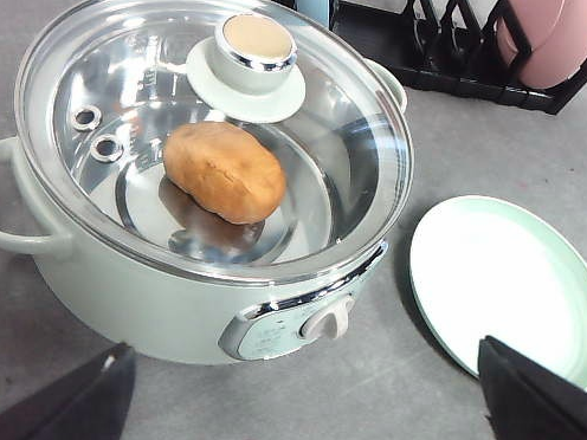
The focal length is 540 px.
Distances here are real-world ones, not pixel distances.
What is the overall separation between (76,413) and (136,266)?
181 millimetres

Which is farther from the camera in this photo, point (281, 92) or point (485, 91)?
point (485, 91)

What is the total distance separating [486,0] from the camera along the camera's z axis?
825 mm

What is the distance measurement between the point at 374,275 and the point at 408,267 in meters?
0.031

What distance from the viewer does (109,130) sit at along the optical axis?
39.8cm

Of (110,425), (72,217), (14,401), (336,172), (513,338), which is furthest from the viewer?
(513,338)

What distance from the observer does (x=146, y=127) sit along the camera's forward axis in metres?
0.422

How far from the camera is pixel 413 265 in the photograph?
0.476m

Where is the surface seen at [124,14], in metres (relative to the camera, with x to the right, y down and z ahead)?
(-0.112, -0.137, 0.365)

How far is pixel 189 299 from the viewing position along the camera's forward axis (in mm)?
288

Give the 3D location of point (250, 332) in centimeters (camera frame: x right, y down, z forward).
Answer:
(-2.5, 6.5, 31.0)

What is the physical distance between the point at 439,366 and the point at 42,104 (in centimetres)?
34.9

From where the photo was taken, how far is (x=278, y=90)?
306mm

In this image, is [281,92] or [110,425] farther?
[281,92]

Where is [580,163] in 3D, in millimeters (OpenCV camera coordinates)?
(357, -70, 659)

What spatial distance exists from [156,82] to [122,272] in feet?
0.601

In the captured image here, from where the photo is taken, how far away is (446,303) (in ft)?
1.580

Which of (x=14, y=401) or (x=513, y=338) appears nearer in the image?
(x=14, y=401)

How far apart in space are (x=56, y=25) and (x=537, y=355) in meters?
0.459

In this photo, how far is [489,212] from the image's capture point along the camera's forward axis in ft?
1.782

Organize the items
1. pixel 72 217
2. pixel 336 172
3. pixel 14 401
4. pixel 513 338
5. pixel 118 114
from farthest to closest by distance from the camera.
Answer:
pixel 513 338 → pixel 336 172 → pixel 118 114 → pixel 14 401 → pixel 72 217

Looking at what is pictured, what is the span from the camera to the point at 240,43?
293 mm

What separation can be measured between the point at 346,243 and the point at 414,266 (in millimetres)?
178
